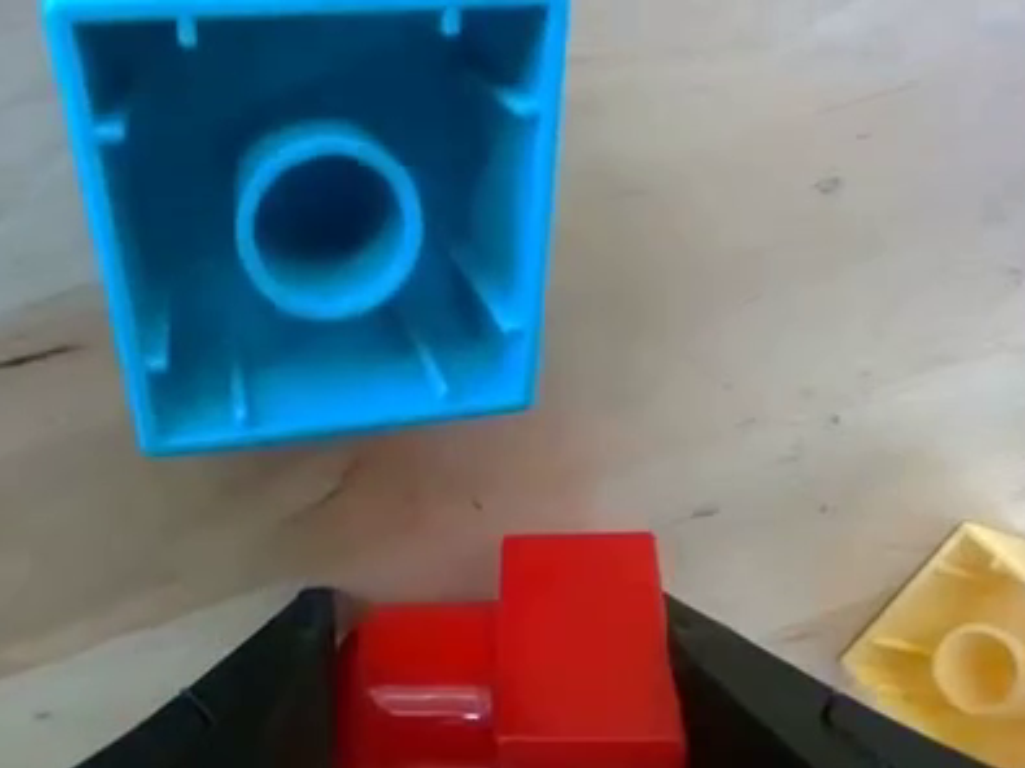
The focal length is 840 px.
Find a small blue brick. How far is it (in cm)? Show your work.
Position in the image: (315, 138)
Opposite edges: (92, 227), (548, 227)
Apparent size = 548 - 92 = 456 px
Physical size ~ 3.0 cm
Distance = focal length * physical size / apparent size = 840 * 3.0 / 456 = 5.5 cm
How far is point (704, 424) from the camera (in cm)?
10.3
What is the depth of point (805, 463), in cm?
11.1
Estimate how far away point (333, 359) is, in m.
0.064
